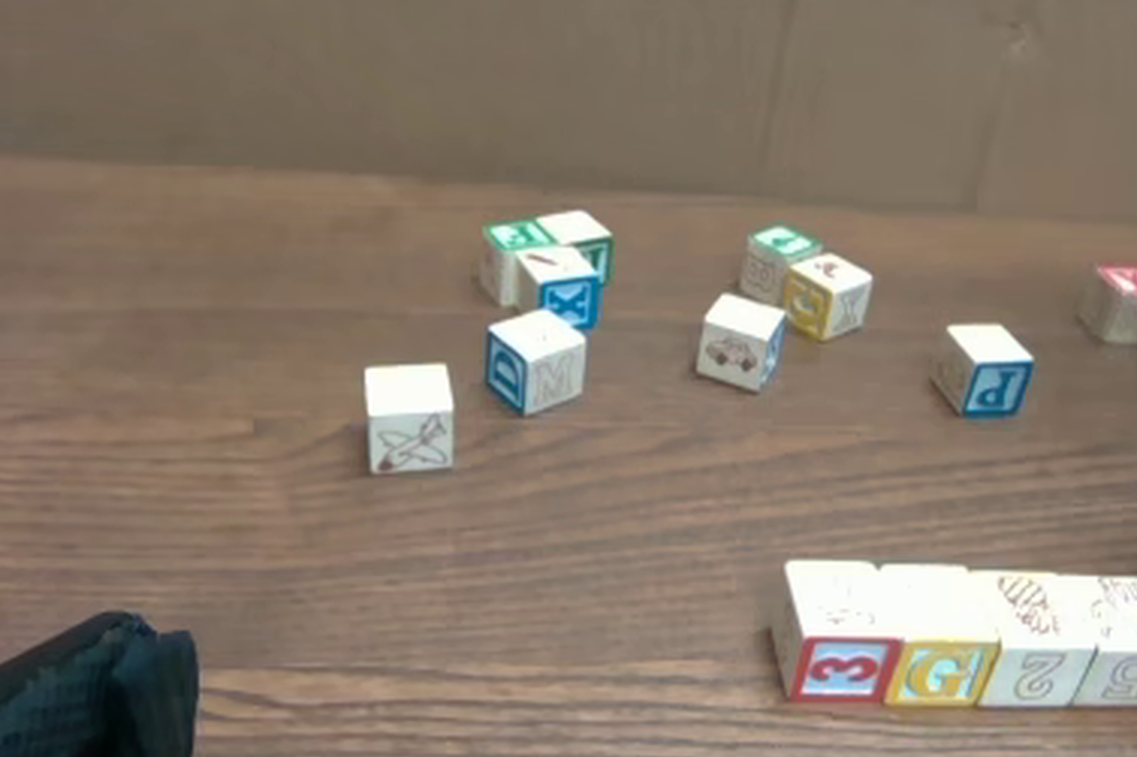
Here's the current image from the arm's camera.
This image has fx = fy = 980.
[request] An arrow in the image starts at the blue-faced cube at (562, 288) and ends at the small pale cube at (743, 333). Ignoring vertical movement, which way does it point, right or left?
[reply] Right
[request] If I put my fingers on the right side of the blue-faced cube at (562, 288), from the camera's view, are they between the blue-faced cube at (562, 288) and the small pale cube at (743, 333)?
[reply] Yes
